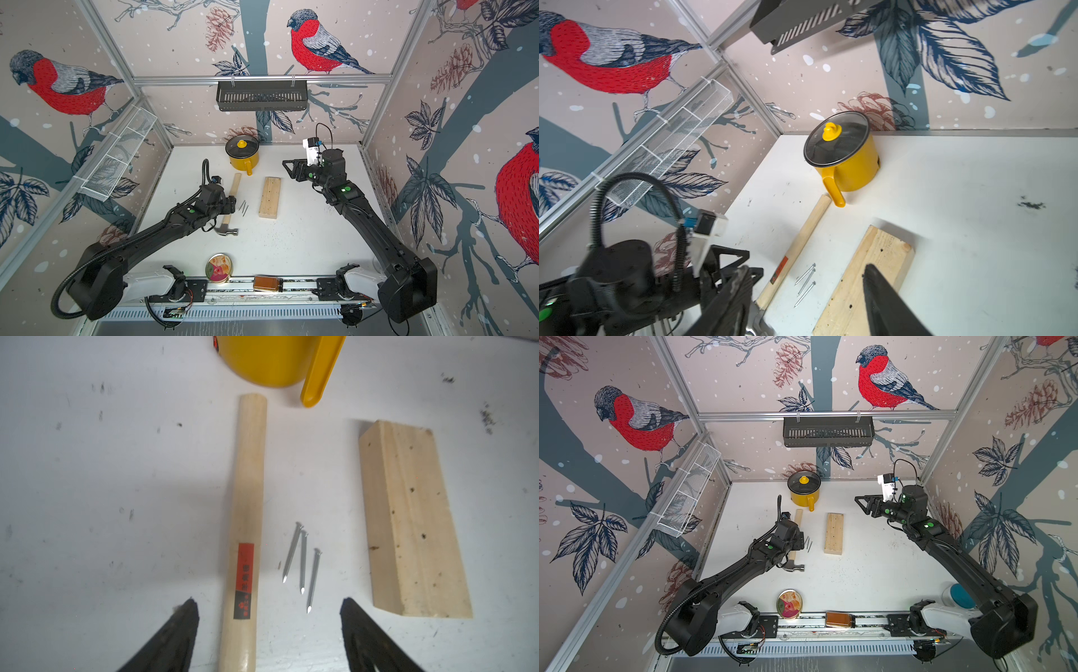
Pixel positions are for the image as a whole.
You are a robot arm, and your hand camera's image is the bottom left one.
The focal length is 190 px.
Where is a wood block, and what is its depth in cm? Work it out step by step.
Location: (408, 516)
Edges: (405, 424), (423, 616)
Apparent span = sqrt((423 - 405)^2 + (616 - 424)^2) = 193 px
Real span: about 20.0 cm
Distance = focal length * real span / apparent span = 190 * 20.0 / 193 = 19.7 cm
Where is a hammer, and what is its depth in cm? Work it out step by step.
Location: (248, 498)
Edges: (229, 532), (261, 534)
Apparent span = sqrt((261 - 229)^2 + (534 - 532)^2) = 32 px
Real span: about 3.2 cm
Distance = focal length * real span / apparent span = 190 * 3.2 / 32 = 19.0 cm
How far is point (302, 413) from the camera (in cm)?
26.5
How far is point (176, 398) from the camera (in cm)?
23.8
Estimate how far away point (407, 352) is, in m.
0.347
